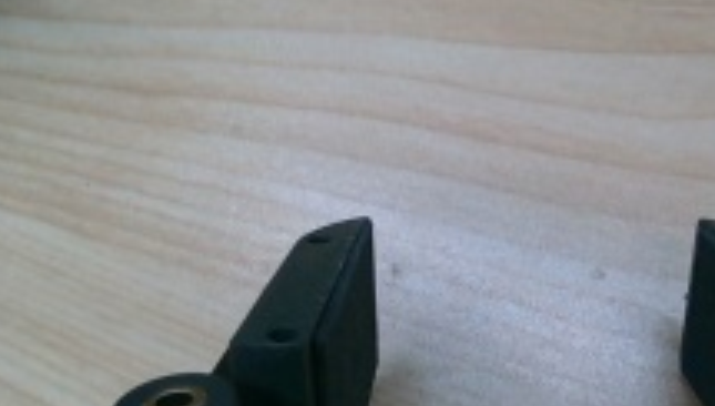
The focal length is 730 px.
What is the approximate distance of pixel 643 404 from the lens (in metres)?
0.10

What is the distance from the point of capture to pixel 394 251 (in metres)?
0.12

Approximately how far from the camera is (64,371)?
12.4 centimetres

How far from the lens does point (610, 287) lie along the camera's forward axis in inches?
4.41

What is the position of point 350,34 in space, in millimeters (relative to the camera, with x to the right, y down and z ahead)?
(-1, -35, 155)

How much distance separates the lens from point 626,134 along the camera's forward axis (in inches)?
5.02

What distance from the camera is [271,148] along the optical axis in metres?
0.14

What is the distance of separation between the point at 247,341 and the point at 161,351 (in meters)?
0.06

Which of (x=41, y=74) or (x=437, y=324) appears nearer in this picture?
(x=437, y=324)

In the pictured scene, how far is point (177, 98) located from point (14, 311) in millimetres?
50

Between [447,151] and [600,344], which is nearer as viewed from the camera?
[600,344]

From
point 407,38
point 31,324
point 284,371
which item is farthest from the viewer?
point 407,38

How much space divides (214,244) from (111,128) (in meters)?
0.04

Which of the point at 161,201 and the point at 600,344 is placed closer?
the point at 600,344

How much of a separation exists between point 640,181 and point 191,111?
0.287 ft

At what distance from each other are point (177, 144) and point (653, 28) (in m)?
0.10

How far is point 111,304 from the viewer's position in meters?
0.13

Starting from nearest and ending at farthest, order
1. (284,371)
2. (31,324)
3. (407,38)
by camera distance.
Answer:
(284,371), (31,324), (407,38)

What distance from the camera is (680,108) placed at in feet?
0.42

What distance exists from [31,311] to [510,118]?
0.09 m

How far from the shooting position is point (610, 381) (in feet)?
0.34

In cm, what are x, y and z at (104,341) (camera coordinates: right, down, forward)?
(-4.1, 2.3, 12.6)

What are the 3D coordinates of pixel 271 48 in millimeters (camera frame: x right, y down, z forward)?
(-17, -32, 157)
